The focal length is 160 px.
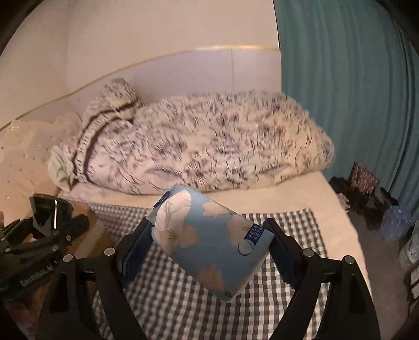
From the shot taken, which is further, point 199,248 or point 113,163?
point 113,163

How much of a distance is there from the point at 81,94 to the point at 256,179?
6.085ft

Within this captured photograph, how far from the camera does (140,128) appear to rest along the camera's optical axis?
55.2 cm

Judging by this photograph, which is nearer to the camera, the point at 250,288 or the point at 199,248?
the point at 199,248

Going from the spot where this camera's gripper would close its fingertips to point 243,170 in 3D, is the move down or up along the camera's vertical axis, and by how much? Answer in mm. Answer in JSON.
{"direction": "up", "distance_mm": 54}

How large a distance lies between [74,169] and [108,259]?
2.357 ft

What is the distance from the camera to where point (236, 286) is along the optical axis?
78mm

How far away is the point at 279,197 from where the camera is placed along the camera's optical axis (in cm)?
46.4

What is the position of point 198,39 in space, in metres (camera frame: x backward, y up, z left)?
(-0.816, 0.937, 0.079)

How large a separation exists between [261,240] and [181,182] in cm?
42.0

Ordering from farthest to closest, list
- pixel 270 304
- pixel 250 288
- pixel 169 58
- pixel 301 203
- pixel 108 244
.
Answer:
pixel 169 58 > pixel 301 203 > pixel 108 244 > pixel 250 288 > pixel 270 304

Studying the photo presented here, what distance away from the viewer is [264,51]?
79.2cm

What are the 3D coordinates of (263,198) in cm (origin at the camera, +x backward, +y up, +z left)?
(-47.0, -6.9, -16.3)

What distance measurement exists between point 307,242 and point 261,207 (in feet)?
0.557

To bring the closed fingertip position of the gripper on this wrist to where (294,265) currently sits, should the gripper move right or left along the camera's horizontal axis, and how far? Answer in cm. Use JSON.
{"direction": "right", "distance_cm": 4.3}

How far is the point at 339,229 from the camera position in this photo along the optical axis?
309mm

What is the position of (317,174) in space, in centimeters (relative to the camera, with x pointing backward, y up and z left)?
(-53.3, 0.7, -42.5)

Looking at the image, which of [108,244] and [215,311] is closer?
[215,311]

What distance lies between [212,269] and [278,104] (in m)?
0.686

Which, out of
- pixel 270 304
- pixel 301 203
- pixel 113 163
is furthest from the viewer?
pixel 113 163

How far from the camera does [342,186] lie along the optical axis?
1.185m

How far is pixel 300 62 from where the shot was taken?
795mm

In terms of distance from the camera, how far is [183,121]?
62.5 centimetres

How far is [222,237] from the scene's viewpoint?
91 millimetres

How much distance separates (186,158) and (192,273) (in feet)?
1.430

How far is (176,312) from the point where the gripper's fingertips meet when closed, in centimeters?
25.2

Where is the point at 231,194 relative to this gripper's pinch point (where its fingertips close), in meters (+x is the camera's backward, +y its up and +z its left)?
(-0.374, -0.023, -0.068)
